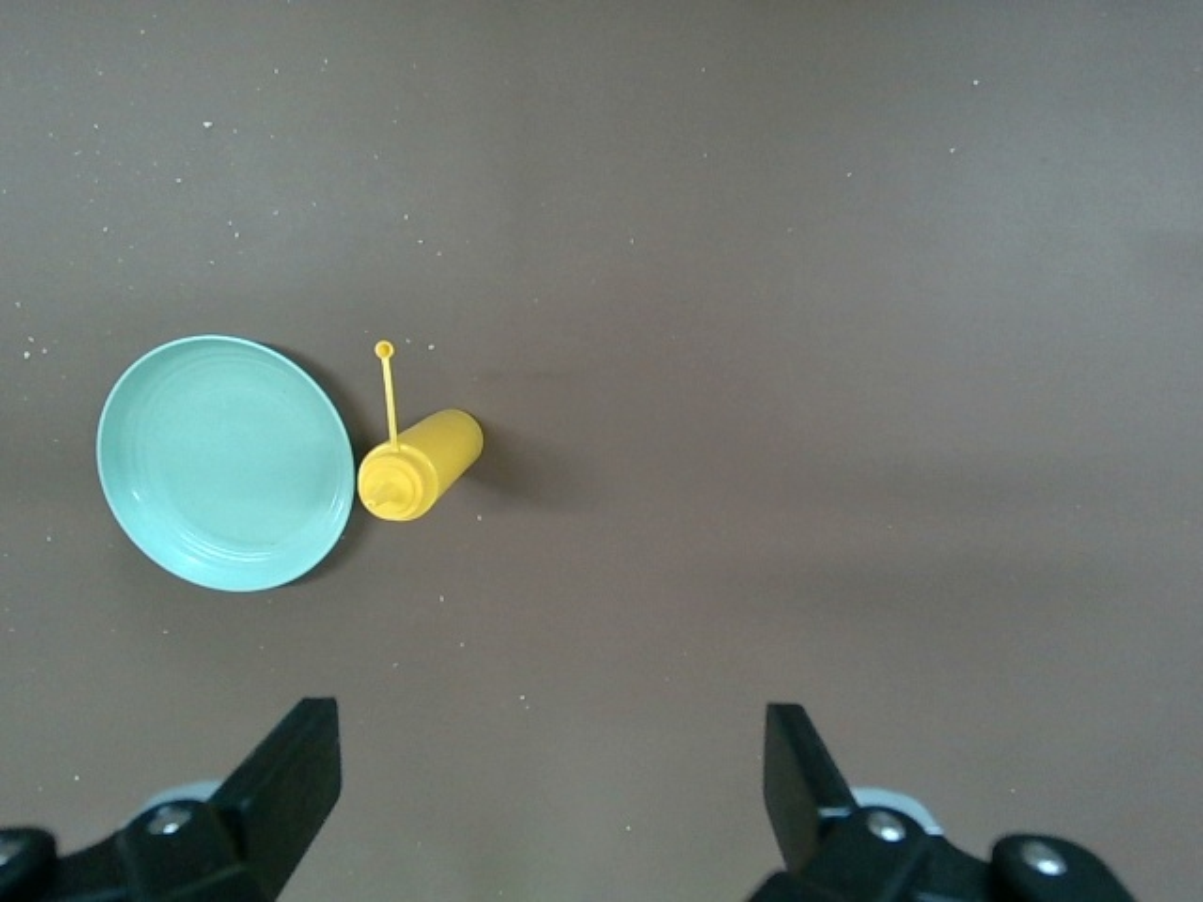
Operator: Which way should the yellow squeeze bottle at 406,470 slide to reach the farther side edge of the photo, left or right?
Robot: Right
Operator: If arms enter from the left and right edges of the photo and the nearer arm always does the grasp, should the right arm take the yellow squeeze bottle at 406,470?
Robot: No
